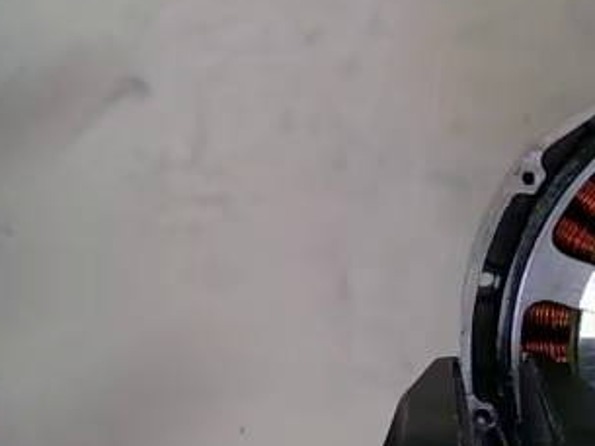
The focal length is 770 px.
1. what depth is the point at x=287, y=443 at
Answer in cm.
15.8
2. what depth is the point at x=254, y=363 at
Answer in cm.
16.4
3. what depth is the point at x=482, y=88 at
Answer in cm.
15.6
4. what depth is the point at x=432, y=94 at
Answer in cm.
16.0
